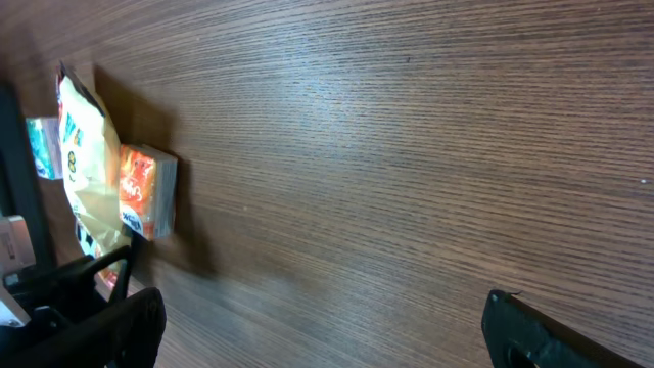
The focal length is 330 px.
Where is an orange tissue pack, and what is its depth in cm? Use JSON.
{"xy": [148, 167], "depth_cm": 26.8}
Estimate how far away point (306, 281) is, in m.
0.232
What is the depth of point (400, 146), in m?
0.177
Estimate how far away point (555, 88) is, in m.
0.136
